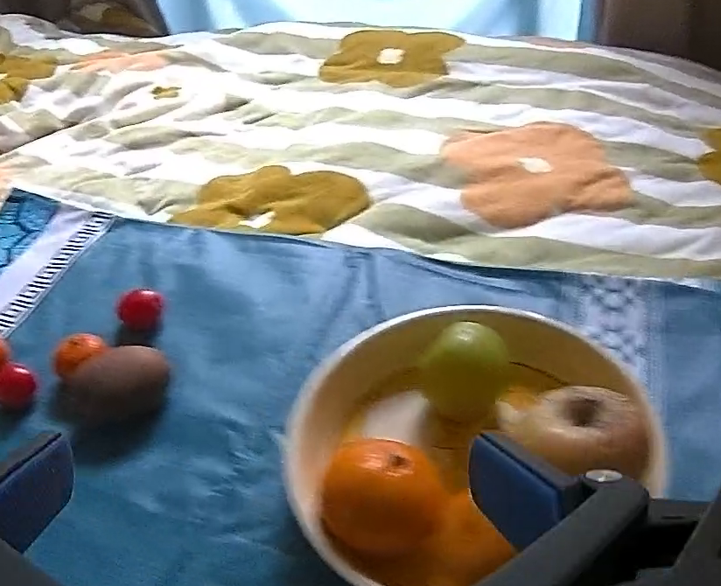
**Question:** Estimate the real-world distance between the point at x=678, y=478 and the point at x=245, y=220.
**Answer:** 688 mm

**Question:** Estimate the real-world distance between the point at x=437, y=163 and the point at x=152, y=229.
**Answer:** 507 mm

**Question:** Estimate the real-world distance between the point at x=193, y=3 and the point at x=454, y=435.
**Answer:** 1701 mm

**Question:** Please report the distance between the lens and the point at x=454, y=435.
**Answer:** 360 mm

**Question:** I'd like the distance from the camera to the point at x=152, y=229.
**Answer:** 543 mm

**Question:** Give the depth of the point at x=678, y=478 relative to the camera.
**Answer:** 323 mm

